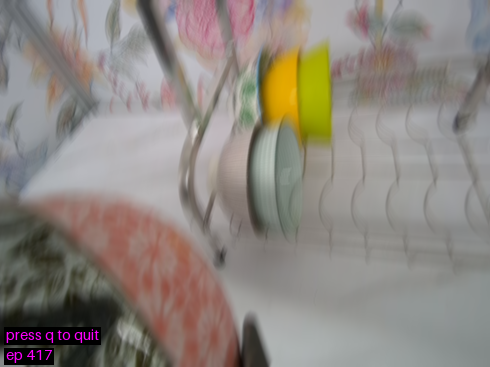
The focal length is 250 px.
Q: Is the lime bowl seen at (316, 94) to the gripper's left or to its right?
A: right
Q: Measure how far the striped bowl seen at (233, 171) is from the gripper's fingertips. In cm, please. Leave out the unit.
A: 15.4
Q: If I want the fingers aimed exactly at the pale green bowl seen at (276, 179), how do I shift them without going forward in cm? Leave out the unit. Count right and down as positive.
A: (4.9, -0.2)
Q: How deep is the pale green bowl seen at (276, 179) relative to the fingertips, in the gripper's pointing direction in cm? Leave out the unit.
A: 13.3
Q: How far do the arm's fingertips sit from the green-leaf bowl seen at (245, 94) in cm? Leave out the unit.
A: 26.2
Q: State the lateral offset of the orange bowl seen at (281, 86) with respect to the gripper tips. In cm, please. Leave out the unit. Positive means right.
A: 7.3
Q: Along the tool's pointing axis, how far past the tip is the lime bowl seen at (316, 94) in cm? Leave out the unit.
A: 22.5
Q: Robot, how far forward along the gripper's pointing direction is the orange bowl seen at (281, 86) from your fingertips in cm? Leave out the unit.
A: 24.5
